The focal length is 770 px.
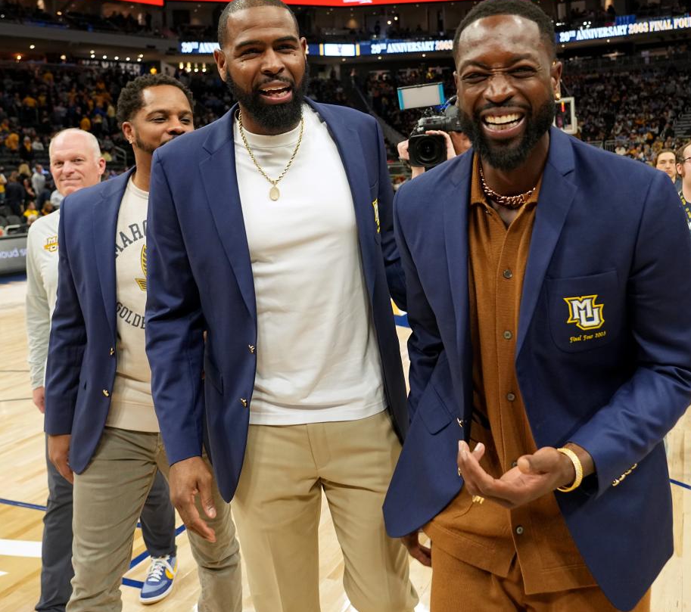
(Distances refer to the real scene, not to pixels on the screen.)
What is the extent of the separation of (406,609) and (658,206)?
1211mm

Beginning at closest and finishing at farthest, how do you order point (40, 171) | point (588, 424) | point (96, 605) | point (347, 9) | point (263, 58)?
point (588, 424), point (263, 58), point (96, 605), point (40, 171), point (347, 9)

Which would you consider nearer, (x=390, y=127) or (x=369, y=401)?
(x=369, y=401)

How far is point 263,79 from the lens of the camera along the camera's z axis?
1.87 meters

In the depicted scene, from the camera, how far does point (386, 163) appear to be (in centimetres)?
213

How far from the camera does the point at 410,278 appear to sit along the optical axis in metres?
1.66

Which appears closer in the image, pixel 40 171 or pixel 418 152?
pixel 418 152

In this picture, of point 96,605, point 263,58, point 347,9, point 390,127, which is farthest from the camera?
point 347,9

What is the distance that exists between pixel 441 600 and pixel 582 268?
0.74 meters

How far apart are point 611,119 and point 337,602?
2872 cm

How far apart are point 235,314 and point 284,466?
15.5 inches

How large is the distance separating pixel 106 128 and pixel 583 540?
22213 mm

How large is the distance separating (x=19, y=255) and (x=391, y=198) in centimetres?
1152

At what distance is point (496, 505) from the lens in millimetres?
1528

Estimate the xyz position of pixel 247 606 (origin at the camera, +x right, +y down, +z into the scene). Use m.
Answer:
(-0.39, 1.19, 3.05)

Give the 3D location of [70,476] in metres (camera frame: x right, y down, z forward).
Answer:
(-0.89, 0.56, 2.52)

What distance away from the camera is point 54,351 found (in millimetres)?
2443

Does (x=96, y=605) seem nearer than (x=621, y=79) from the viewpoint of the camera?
Yes

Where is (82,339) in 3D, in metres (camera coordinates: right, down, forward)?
(-0.83, 0.11, 2.45)

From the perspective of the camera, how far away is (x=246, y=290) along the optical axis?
1.82 metres

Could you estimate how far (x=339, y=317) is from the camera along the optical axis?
1.89m

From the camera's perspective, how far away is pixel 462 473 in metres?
1.31

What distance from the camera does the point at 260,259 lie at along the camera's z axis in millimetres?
1862
